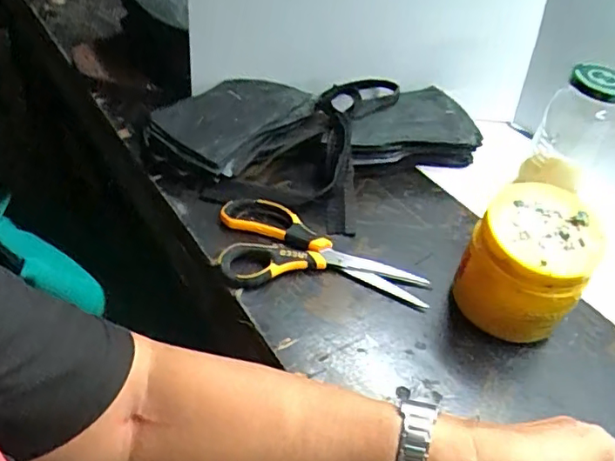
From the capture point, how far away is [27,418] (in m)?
0.268

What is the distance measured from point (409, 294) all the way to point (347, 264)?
0.204 feet

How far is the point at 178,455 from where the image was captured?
32.6 centimetres

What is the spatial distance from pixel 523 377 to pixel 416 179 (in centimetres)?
26.0

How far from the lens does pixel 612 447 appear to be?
0.332 m

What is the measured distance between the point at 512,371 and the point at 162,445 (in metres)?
0.277

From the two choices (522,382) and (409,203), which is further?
(409,203)

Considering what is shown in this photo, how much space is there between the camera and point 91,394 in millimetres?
296

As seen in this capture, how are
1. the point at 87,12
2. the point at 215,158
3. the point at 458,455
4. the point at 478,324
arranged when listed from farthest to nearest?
the point at 87,12 → the point at 215,158 → the point at 478,324 → the point at 458,455

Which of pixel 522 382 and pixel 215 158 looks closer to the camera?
pixel 522 382

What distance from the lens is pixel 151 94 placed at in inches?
26.76

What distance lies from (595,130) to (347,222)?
251 mm

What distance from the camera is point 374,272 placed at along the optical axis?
1.650 feet

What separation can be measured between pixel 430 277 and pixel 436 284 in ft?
0.034

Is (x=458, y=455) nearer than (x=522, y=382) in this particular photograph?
Yes

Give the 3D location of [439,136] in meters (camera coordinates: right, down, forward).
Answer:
(0.145, -0.104, 0.613)

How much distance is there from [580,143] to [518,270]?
227 millimetres

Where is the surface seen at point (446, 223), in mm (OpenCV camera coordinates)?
(142, -7, 570)

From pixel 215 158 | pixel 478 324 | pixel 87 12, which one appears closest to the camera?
pixel 478 324

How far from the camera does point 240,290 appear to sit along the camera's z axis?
471mm

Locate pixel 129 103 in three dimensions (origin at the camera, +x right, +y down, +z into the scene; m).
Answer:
(-0.218, -0.156, 0.680)

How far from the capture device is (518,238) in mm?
413

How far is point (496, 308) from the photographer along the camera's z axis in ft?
1.449
